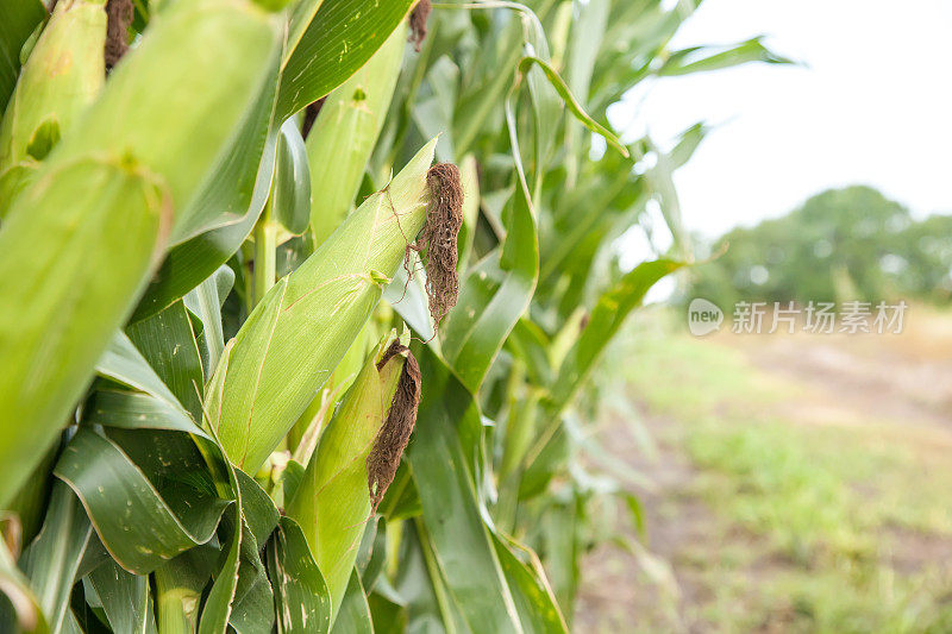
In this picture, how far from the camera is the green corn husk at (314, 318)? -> 21.1 in
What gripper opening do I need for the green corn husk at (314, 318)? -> 2.5 in
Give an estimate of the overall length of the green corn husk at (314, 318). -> 9.8 in
